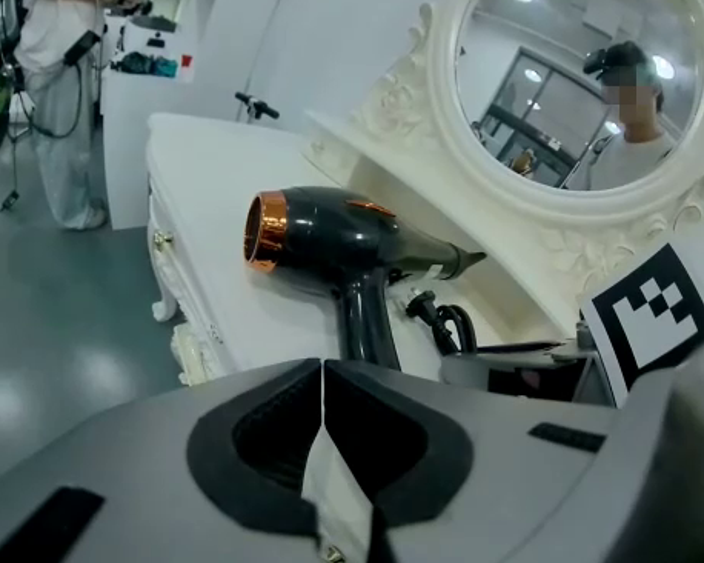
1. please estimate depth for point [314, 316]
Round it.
20 cm
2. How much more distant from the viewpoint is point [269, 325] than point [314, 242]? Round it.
3 cm
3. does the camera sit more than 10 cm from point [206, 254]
Yes
